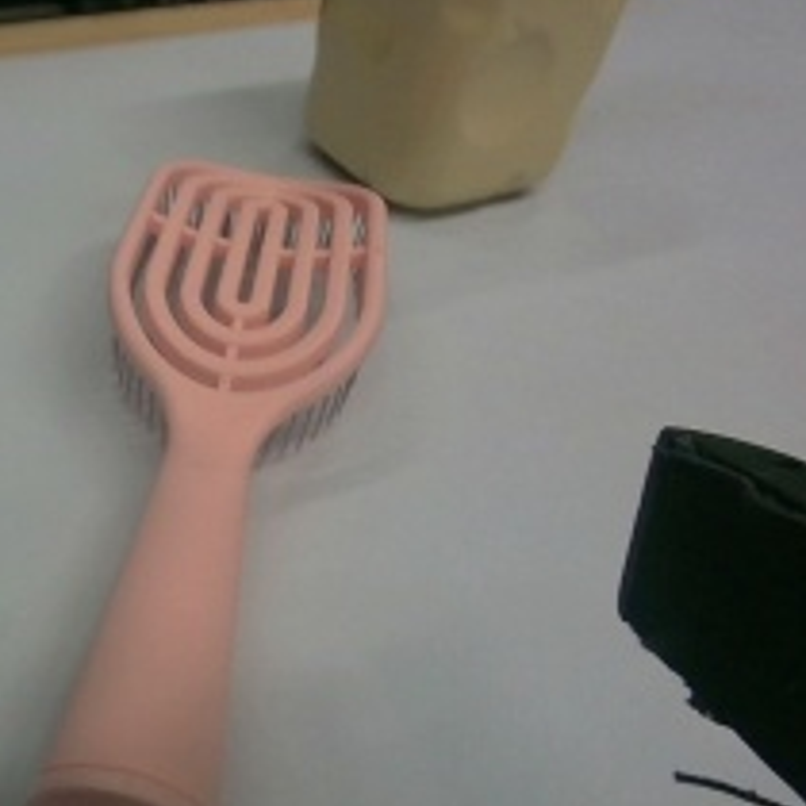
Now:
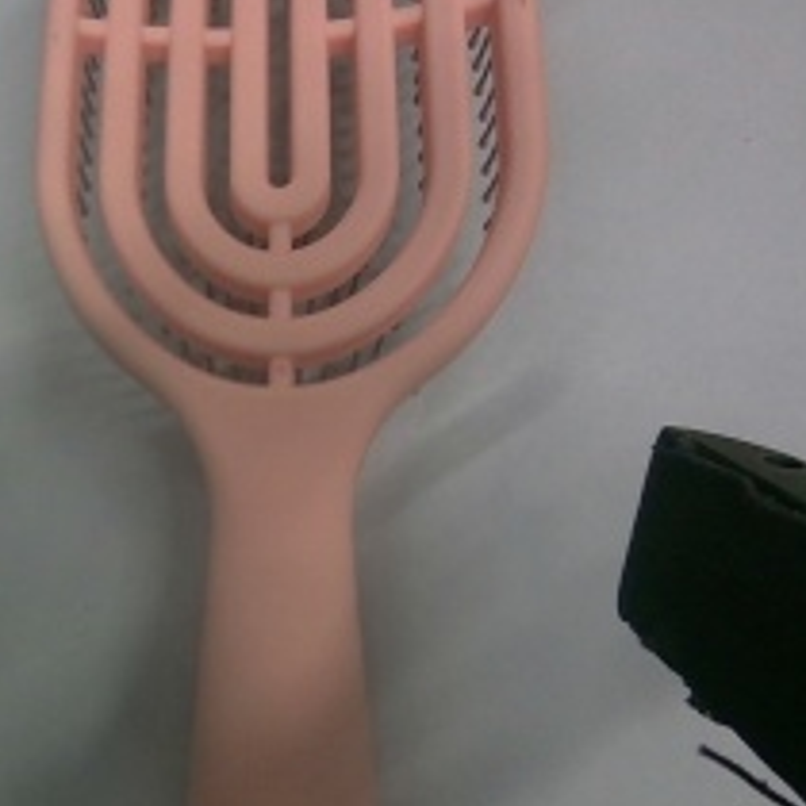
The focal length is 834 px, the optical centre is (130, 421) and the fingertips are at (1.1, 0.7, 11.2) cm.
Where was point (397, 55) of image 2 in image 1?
[313, 269]
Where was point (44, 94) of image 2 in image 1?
[124, 239]
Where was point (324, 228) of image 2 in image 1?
[262, 324]
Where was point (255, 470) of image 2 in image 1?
[200, 424]
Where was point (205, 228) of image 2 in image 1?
[198, 312]
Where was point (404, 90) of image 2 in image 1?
[315, 282]
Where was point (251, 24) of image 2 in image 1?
[241, 241]
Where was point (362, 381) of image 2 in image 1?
[271, 398]
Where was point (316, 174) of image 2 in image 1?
[262, 301]
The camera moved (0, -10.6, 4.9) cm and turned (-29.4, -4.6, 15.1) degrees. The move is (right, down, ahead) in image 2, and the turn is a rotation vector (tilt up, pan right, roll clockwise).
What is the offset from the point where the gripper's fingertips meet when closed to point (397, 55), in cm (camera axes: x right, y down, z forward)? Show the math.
Match in image 1: (313, 269)
Lens distortion: small
Without the rotation = (313, 269) rotated by (29.4, 4.6, -15.1) degrees = (321, -354)
Shift in y = -354 - 55 = -409 px
Pixels from centre = -354 - 421 = -775 px
Depth = (focal length * move down - pixels from centre * move ahead) / shift = (834 * (-10.6) - (-775) * 4.9) / (-409) = (-8840.4 - (-3797.5)) / (-409) = -5042.9 / (-409) = 12.3 cm
Right of the camera = (x - centre x) * depth / focal length = (397 - 130) * 12.3 / 834 = 3.9 cm
Down from the camera = (y - centre y) * depth / focal length = (55 - 421) * 12.3 / 834 = -5.4 cm
From the fingertips = (right, down, depth) - fingertips = (3.9, -5.4, 12.3) - (1.1, 0.7, 11.2) = (2.8, -6.1, 1.1) cm
Between the fingers? no
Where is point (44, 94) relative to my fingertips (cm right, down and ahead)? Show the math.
Match in image 1: (124, 239)
Lens distortion: small
Without the rotation = (124, 239) rotated by (29.4, 4.6, -15.1) degrees = (70, -315)
Shift in y = -315 - 94 = -409 px
Pixels from centre = -315 - 421 = -736 px
Depth = (focal length * move down - pixels from centre * move ahead) / shift = (834 * (-10.6) - (-736) * 4.9) / (-409) = (-8840.4 - (-3606.4)) / (-409) = -5234 / (-409) = 12.8 cm
Right of the camera = (x - centre x) * depth / focal length = (44 - 130) * 12.8 / 834 = -1.3 cm
Down from the camera = (y - centre y) * depth / focal length = (94 - 421) * 12.8 / 834 = -5.0 cm
From the fingertips = (right, down, depth) - fingertips = (-1.3, -5.0, 12.8) - (1.1, 0.7, 11.2) = (-2.4, -5.7, 1.6) cm
Between the fingers? no
